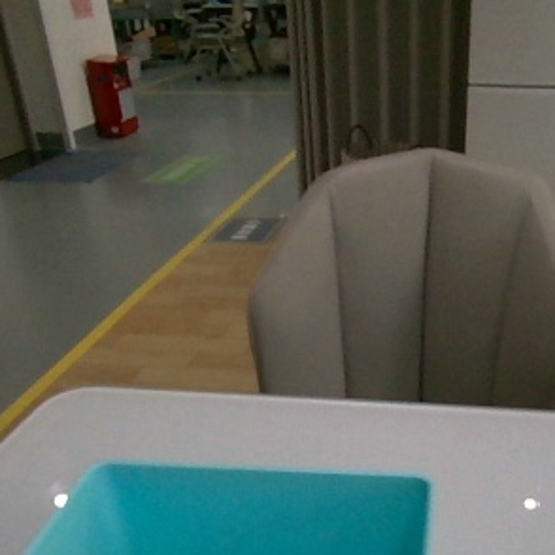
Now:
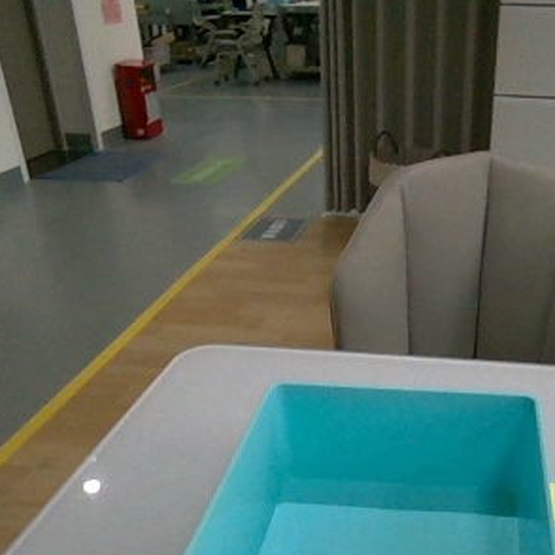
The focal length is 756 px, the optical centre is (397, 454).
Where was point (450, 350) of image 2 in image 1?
[389, 376]
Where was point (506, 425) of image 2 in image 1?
[396, 513]
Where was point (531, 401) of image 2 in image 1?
[424, 483]
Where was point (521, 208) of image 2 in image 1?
[465, 215]
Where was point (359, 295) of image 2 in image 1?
[280, 318]
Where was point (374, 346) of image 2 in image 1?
[301, 375]
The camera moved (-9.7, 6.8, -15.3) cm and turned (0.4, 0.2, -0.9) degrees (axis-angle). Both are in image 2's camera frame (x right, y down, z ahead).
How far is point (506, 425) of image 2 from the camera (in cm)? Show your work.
Same point in image 1: (396, 513)
Lens distortion: small
Without the rotation = (396, 513) rotated by (-0.4, -0.2, 0.9) degrees = (392, 518)
Shift in x = 392 - 506 = -114 px
Pixels from centre = 392 - 397 = -5 px
Depth = (focal length · move right - pixels from centre · move ahead) / shift = (756 · (-9.7) - (-5) · (-15.3)) / (-114) = (-7333.2 - 76.5) / (-114) = -7409.7 / (-114) = 65.0 cm
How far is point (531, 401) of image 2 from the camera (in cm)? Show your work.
Same point in image 1: (424, 483)
Lens distortion: small
Without the rotation = (424, 483) rotated by (-0.4, -0.2, 0.9) degrees = (421, 489)
Shift in x = 421 - 531 = -110 px
Pixels from centre = 421 - 397 = 24 px
Depth = (focal length · move right - pixels from centre · move ahead) / shift = (756 · (-9.7) - 24 · (-15.3)) / (-110) = (-7333.2 - (-367.2)) / (-110) = -6966 / (-110) = 63.3 cm
